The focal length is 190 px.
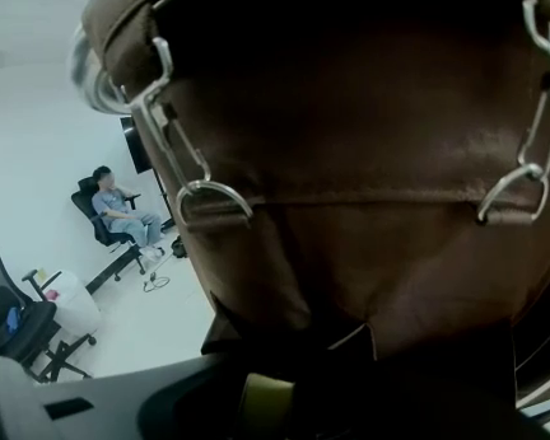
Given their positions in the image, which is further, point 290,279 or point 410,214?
point 290,279

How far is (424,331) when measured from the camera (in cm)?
9.6

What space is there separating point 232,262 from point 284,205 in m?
0.06

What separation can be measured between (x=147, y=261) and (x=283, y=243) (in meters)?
2.71

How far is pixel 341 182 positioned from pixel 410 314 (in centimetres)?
9.3

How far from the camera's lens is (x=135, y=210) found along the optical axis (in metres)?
2.08

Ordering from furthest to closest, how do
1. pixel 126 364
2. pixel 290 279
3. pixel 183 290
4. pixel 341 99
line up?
pixel 183 290
pixel 126 364
pixel 290 279
pixel 341 99

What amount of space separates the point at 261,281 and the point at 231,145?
0.256 feet

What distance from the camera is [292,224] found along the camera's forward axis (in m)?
0.08

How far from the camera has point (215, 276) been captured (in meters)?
0.12

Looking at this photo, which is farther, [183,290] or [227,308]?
[183,290]

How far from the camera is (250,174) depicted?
0.230ft

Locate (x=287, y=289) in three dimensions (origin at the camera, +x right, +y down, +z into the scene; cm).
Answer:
(0.7, 4.0, 10.5)

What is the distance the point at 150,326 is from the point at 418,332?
5.894ft

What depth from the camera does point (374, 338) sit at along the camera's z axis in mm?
110

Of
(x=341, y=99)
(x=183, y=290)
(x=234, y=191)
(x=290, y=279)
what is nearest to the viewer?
(x=341, y=99)

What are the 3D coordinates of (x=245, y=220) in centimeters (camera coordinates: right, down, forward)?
(-1.2, 0.0, 7.4)

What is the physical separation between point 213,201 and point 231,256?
0.05 metres

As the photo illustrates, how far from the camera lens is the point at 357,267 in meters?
0.08

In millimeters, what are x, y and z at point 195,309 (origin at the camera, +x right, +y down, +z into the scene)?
(-657, 711, 1371)

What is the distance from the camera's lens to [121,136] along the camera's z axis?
2.33m

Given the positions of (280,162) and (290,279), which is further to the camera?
(290,279)

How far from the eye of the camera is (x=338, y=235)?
0.251 ft
